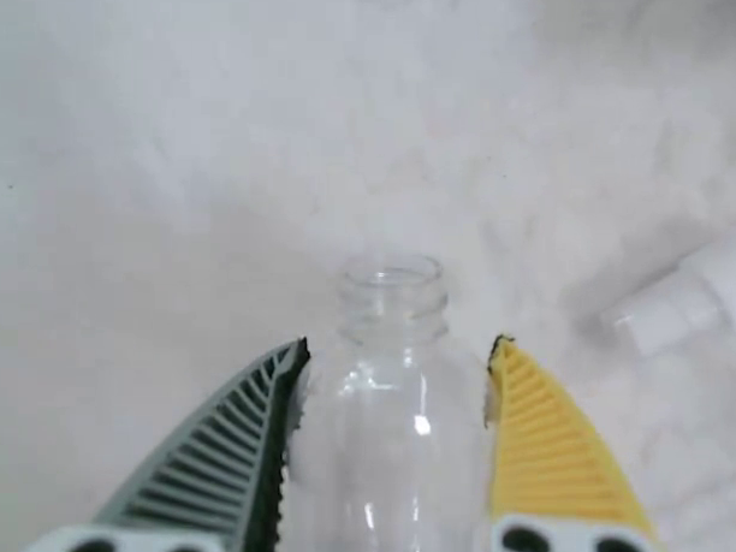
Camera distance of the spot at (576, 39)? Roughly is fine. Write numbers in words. Fifteen centimetres
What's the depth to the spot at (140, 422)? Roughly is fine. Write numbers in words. Seventeen centimetres
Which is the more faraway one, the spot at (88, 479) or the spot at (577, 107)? The spot at (88, 479)
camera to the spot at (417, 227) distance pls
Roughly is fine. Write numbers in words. Sixteen centimetres
